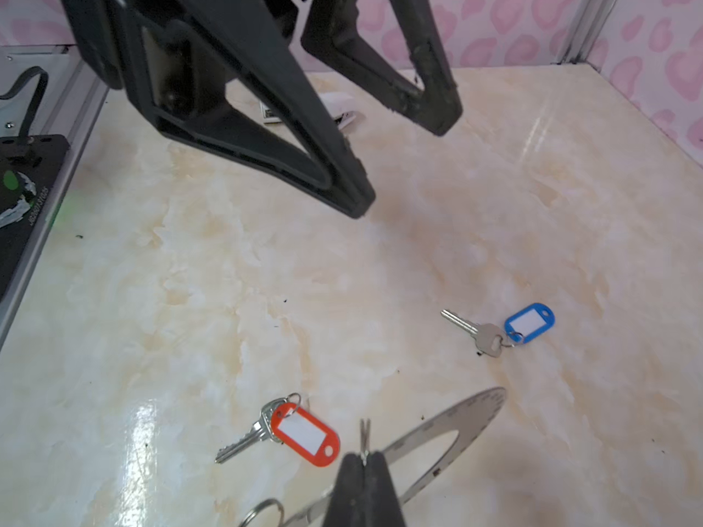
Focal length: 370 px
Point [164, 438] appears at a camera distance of 23.8 cm.
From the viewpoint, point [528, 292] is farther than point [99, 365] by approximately 5.0 cm.
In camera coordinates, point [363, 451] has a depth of 20.6 cm.
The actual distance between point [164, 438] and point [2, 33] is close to 60.0 cm.
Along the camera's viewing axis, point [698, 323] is 30.4 cm out.
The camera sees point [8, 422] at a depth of 24.2 cm.
